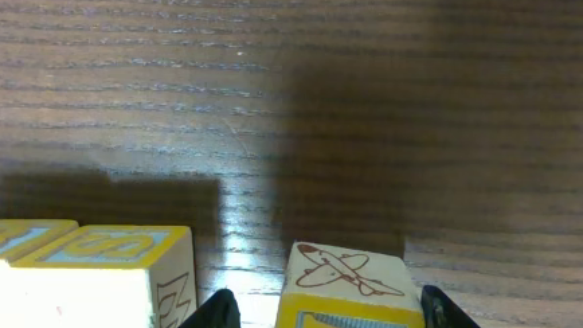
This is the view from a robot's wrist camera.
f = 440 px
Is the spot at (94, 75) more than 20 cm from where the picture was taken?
No.

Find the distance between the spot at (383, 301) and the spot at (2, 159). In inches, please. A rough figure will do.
~4 in

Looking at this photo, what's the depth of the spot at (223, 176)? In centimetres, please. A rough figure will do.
I'd estimate 12 cm.

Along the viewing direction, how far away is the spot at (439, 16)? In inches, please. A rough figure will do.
Its depth is about 4 in.

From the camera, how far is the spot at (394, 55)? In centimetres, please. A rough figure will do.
I'd estimate 11 cm.

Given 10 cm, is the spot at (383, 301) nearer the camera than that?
Yes.

